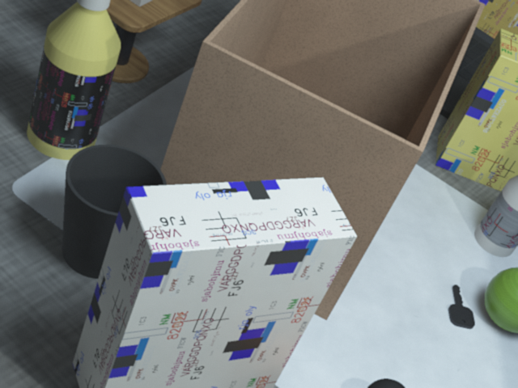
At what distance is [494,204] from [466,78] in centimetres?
30.3

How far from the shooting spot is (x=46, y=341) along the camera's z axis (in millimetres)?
785

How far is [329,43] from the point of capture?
1.071m

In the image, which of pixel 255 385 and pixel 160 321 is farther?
pixel 255 385

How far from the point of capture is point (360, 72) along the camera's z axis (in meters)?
1.078

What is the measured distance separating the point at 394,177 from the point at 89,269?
0.280 m

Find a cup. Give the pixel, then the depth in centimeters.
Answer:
(104,191), 86.2 centimeters

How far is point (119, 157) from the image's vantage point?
2.764 ft

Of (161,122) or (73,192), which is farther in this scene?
(161,122)

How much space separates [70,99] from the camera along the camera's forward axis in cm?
89.3

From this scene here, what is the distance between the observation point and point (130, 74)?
1067mm

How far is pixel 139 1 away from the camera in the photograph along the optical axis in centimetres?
98.9

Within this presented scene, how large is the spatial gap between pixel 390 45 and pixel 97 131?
0.338m

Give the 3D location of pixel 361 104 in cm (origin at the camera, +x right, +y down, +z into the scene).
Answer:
(11.9, -10.4, 110.1)

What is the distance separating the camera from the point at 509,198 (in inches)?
39.70

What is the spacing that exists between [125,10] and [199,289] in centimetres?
42.6

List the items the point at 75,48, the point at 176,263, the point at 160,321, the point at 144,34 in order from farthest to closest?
the point at 144,34 > the point at 75,48 > the point at 160,321 > the point at 176,263

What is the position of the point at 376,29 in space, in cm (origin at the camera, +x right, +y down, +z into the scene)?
(13.0, -18.1, 104.1)
